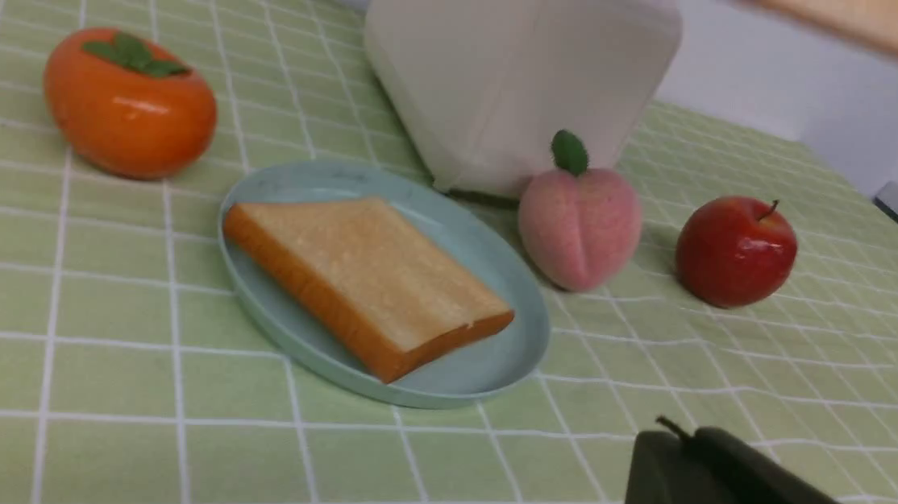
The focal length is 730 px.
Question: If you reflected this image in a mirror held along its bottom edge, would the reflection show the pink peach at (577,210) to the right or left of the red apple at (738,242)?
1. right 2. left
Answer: 2.

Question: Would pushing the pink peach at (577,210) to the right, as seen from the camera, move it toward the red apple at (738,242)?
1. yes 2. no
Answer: 1.

